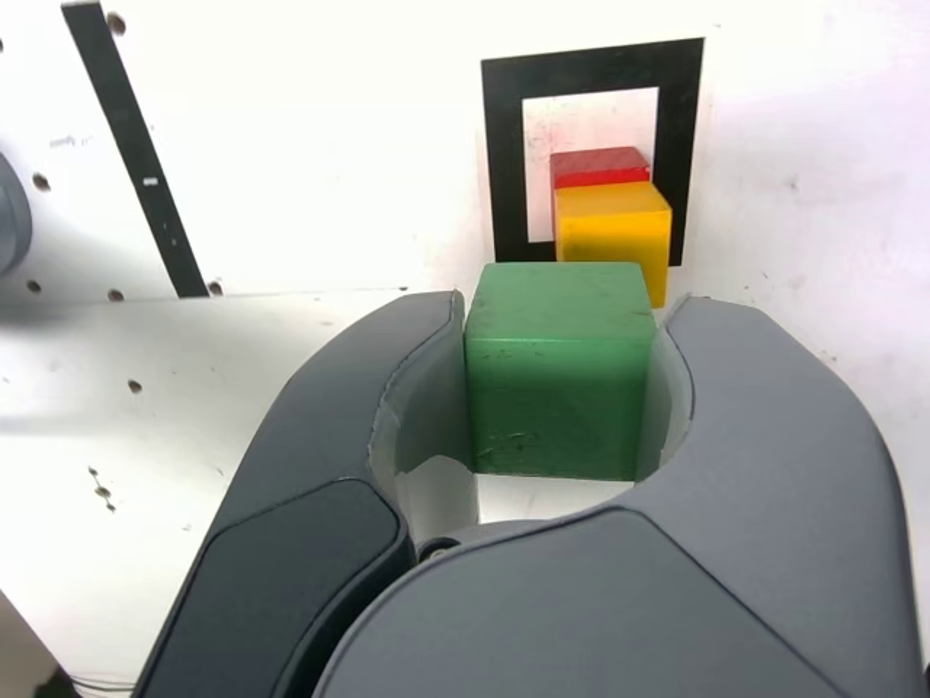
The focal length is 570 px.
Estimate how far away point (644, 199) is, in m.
0.21
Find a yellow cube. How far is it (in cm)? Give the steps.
Location: (605, 221)
Opposite edges: (557, 245), (669, 245)
Size in pixels = 669 - 557 = 112 px
Physical size ≈ 4.0 cm
Distance from the camera = focal length · physical size / size in pixels = 570 · 4.0 / 112 = 20.4 cm
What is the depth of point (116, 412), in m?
0.39
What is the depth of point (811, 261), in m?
0.29
